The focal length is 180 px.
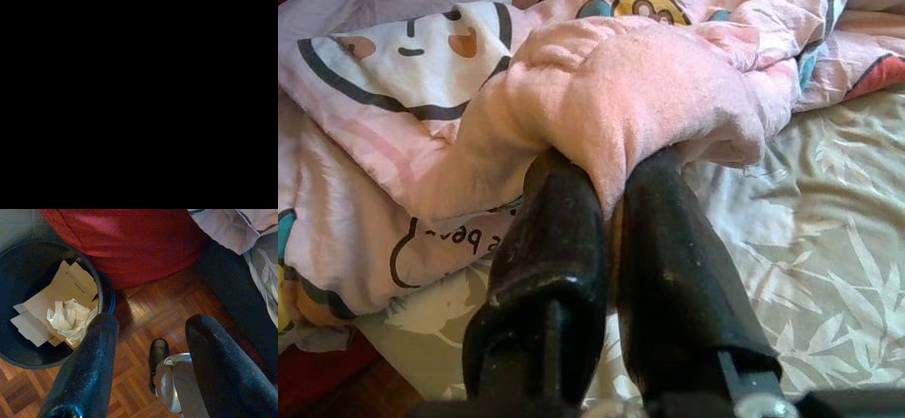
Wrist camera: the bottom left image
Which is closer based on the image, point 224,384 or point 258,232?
point 224,384

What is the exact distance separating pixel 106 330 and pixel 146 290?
0.587m

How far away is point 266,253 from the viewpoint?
33.3 centimetres

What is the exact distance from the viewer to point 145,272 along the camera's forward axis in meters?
0.547

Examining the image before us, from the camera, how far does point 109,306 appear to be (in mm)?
431

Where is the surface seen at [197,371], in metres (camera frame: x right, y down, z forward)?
(0.030, 0.029, 0.088)

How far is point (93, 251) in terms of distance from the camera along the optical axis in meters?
0.383

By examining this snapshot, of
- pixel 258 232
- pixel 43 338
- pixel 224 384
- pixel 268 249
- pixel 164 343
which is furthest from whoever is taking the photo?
pixel 164 343

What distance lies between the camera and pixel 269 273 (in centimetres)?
34.7

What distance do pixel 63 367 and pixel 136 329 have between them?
59.5 cm

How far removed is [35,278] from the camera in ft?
1.686

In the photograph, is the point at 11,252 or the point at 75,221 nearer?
the point at 75,221

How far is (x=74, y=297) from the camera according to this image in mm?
545

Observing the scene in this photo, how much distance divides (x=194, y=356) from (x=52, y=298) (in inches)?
21.85

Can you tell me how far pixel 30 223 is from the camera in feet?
1.277

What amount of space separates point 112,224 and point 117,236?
3.6 centimetres

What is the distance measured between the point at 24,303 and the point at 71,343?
189 mm

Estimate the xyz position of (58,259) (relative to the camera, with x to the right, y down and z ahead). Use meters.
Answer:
(-0.216, -0.146, 0.477)

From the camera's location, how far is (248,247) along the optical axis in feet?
1.027

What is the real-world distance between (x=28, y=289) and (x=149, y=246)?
0.380 meters

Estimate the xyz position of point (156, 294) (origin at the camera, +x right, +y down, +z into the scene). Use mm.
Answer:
(66, -72, 653)

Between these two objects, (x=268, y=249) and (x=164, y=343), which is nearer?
(x=268, y=249)

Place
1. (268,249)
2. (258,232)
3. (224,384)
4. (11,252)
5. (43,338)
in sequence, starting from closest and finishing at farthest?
(224,384) → (258,232) → (268,249) → (11,252) → (43,338)
